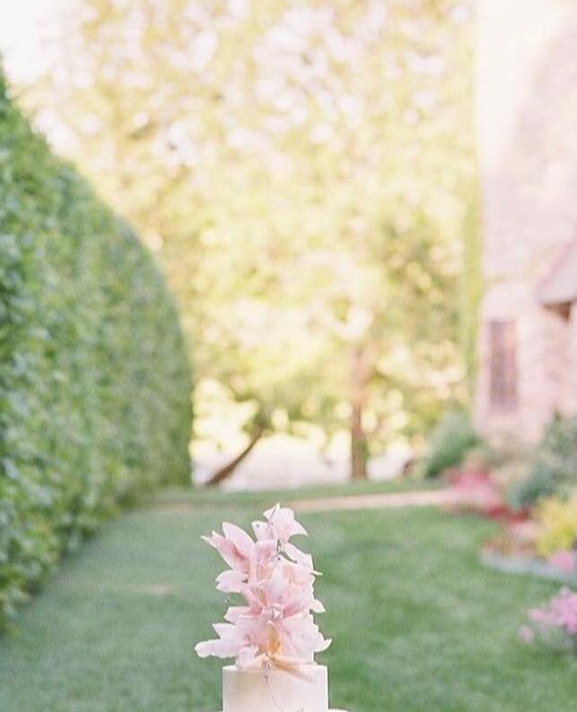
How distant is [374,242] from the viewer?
118 feet

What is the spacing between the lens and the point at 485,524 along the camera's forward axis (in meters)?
20.6

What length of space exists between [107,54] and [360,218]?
28.5 ft

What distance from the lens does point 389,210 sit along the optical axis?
1413 inches

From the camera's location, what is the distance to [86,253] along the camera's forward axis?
16029 millimetres

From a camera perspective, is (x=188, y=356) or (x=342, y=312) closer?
(x=188, y=356)

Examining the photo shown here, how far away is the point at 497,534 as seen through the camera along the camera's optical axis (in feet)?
60.9

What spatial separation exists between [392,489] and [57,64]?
1747 cm

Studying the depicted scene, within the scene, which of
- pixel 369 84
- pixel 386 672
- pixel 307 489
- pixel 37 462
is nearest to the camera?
pixel 386 672

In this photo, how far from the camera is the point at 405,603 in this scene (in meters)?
13.1

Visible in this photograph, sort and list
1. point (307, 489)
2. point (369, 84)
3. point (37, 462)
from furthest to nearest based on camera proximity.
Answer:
point (369, 84) → point (307, 489) → point (37, 462)

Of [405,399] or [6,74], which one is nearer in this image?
[6,74]

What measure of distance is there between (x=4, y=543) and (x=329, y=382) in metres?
27.0

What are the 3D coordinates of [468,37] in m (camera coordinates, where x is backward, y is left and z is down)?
(-35.77, -4.07, -7.19)

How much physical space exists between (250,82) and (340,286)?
561 centimetres

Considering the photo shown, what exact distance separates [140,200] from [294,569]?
35.5 m

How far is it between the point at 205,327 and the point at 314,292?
145 inches

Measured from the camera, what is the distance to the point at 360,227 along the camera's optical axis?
118ft

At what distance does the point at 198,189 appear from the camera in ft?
128

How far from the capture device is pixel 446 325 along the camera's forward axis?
121 ft

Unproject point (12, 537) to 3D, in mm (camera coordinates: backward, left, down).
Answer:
(-11081, 1969, 1293)

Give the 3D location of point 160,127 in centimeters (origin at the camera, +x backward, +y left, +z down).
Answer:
(-4055, 329, -586)
